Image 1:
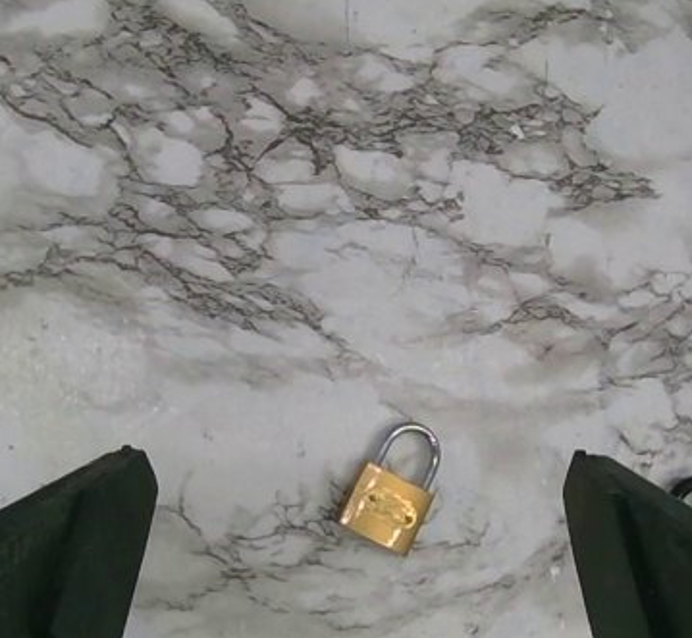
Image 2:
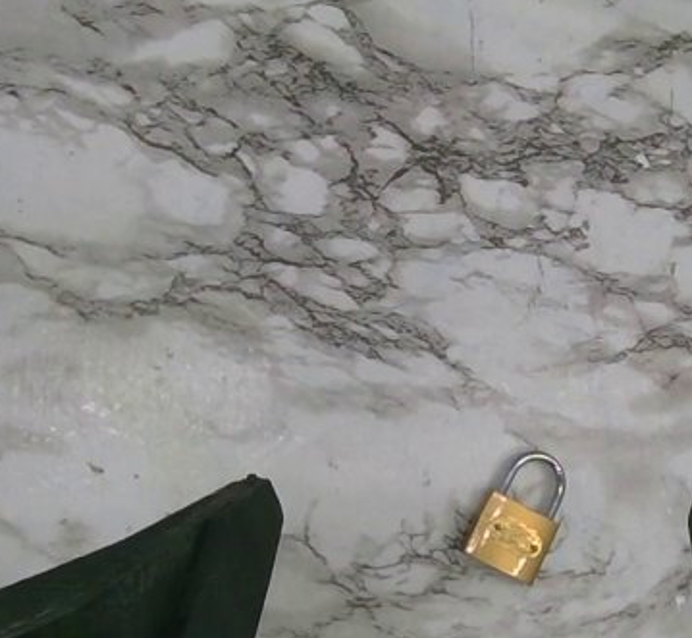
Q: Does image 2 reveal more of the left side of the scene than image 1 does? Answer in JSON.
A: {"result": "yes"}
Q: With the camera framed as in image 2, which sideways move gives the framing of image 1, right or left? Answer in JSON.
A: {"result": "right"}
